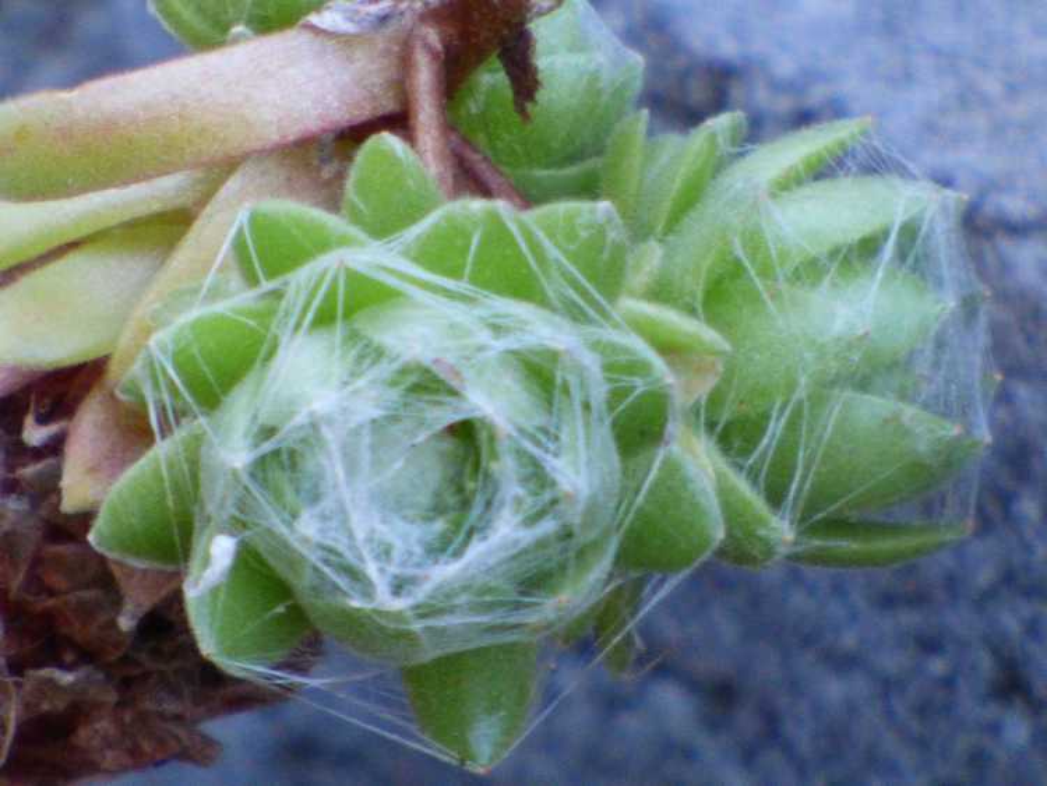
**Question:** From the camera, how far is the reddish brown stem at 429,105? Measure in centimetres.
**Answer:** 5.3 cm.

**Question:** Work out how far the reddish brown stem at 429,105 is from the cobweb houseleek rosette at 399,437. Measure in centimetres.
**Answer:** 1.2 cm.

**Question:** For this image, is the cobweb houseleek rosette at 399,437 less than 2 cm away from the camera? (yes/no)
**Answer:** No.

